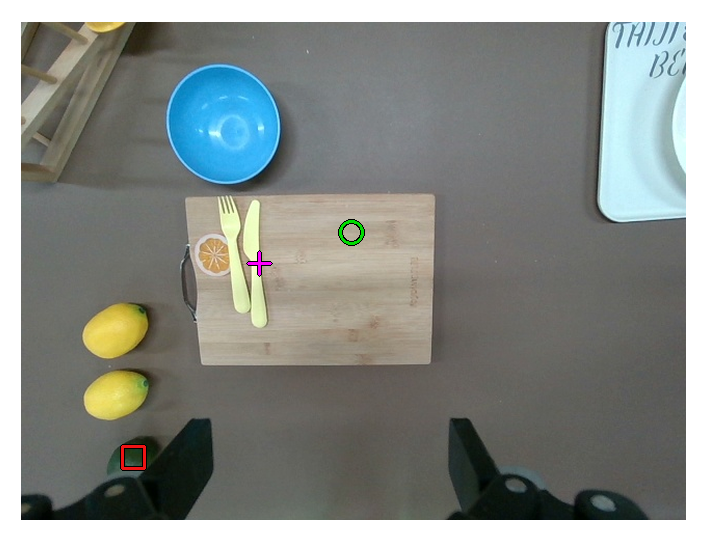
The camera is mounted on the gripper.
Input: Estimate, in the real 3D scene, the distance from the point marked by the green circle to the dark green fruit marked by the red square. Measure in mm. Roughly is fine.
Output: 442 mm.
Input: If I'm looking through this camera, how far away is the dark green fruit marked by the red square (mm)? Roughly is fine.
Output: 565 mm.
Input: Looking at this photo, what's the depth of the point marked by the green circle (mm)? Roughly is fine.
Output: 532 mm.
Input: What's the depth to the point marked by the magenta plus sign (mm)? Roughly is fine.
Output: 539 mm.
